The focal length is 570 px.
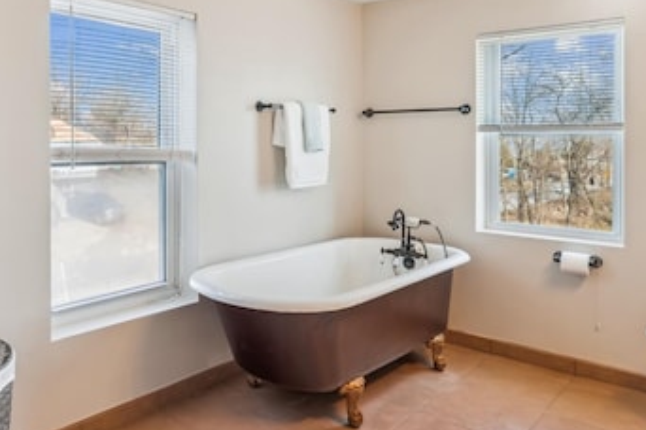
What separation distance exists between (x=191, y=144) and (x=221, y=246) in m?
0.58

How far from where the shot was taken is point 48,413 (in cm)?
221

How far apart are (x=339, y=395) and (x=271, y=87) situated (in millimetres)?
1669

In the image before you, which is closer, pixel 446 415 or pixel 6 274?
pixel 6 274

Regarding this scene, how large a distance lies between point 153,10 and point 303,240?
1.70m

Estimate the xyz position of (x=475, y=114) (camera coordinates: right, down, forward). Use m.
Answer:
(0.89, -0.63, 3.68)

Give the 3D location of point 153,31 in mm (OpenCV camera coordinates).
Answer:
(-823, -897, 2596)

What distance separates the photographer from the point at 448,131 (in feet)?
12.4

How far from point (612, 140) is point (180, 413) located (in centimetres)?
267

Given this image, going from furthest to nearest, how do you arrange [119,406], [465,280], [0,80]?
1. [465,280]
2. [119,406]
3. [0,80]

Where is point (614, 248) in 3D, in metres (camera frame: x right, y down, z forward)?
(1.48, 0.15, 3.38)

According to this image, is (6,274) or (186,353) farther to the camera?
(186,353)

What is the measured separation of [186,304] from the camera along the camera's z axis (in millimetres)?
2790

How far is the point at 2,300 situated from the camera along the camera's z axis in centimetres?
200

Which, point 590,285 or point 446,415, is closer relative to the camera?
point 446,415

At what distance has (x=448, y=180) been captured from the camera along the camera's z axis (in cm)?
381

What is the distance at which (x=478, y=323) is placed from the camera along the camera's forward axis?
12.5ft

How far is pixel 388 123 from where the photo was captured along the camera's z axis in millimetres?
4001

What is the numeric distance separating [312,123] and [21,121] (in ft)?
5.87

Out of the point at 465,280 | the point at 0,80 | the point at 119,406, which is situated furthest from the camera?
the point at 465,280

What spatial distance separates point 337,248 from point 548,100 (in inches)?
58.4

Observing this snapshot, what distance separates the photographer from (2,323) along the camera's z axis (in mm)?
2012

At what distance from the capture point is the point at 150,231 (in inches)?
108
